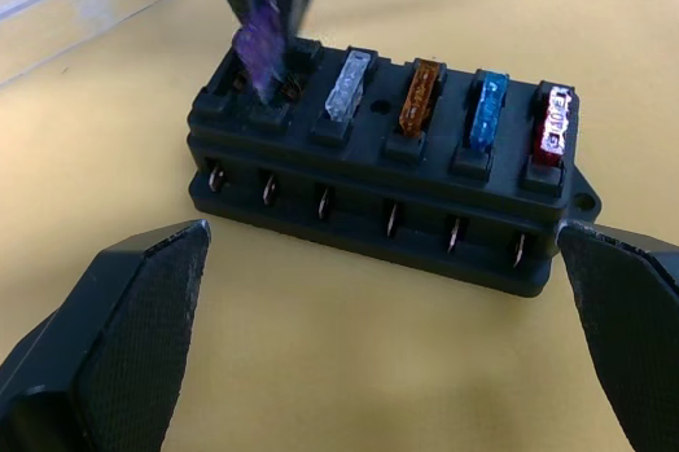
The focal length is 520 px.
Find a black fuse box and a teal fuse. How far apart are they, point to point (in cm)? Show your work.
Black fuse box: pixel (426, 203), depth: about 12.2 cm
Teal fuse: pixel (495, 82), depth: about 12.9 cm
Difference across the image: about 3.6 cm
Depth difference = 12.9 - 12.2 = 0.7 cm
Straight-line distance = sqrt(difference across the image^2 + depth difference^2) = sqrt(3.6^2 + 0.7^2) = 3.7 cm
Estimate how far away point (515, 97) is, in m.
0.133
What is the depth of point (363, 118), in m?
0.130
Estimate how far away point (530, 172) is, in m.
0.115
